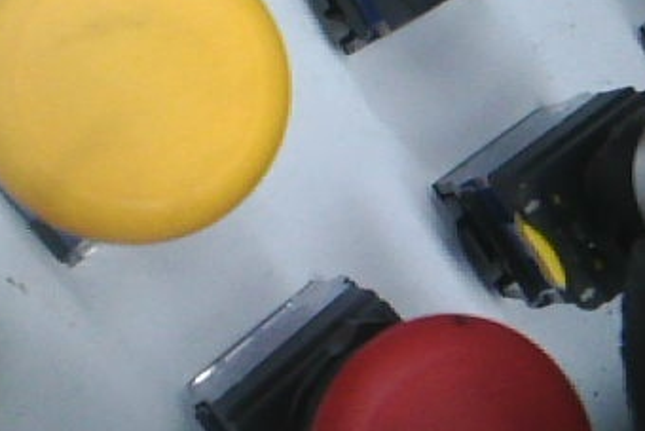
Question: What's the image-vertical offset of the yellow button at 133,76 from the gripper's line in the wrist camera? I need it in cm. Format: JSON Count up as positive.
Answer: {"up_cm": 3.8}

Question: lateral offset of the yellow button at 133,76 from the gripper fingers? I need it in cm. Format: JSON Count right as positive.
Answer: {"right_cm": -2.0}

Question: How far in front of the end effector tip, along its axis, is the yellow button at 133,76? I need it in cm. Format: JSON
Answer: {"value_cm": 0.8}

